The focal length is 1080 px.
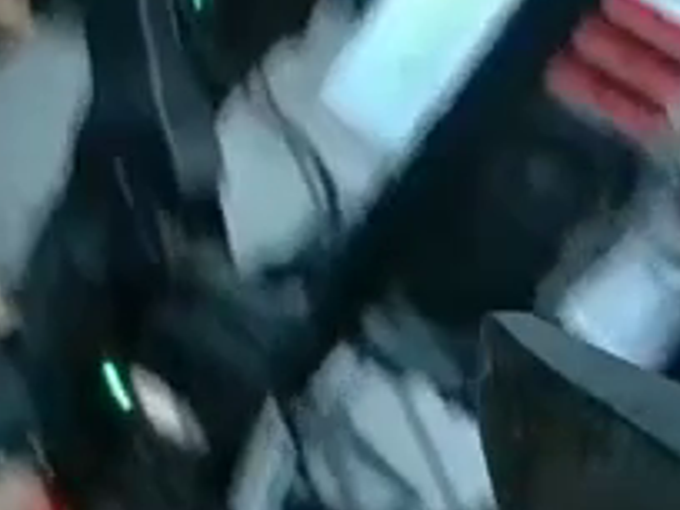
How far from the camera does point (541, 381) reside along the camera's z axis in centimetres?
9.9

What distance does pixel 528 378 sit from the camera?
0.101 metres

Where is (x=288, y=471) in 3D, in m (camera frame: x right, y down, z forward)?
(-0.039, 0.149, 0.765)

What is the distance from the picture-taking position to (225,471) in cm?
77.7

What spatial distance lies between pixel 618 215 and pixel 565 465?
2.244 meters

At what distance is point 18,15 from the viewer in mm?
1638

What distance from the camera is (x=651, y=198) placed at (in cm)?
228.8

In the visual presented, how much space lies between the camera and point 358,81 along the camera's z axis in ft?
17.675

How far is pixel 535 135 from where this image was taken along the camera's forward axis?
2222mm

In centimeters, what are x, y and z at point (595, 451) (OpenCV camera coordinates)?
(1.9, 1.5, 9.2)

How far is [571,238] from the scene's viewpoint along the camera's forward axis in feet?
7.477

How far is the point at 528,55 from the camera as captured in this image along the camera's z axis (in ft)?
2.231

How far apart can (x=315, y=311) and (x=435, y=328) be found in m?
1.652

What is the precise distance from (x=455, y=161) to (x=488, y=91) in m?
0.048

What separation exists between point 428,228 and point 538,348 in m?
0.616

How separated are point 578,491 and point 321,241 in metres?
0.631

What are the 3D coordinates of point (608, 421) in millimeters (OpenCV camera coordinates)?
(20, 13, 90)
